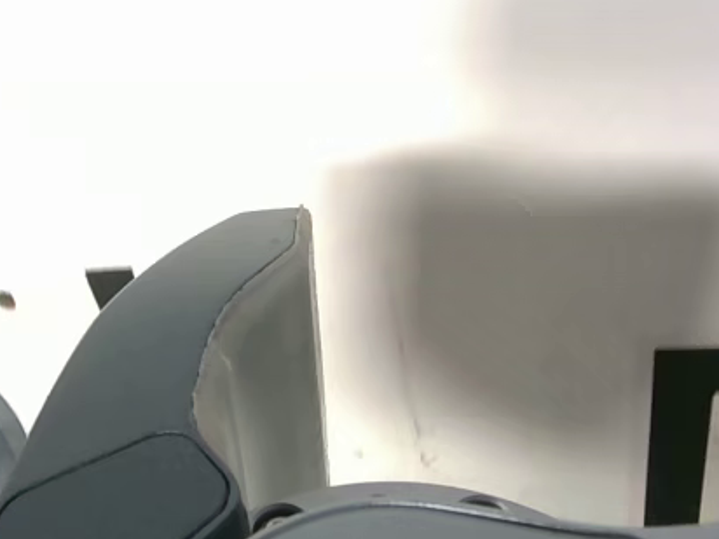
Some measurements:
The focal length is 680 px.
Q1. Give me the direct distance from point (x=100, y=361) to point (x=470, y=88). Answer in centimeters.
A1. 13.8

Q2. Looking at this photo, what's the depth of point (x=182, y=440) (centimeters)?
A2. 7.2

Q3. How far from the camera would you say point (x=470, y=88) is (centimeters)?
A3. 18.9

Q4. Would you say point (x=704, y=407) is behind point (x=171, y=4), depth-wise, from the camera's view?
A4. yep

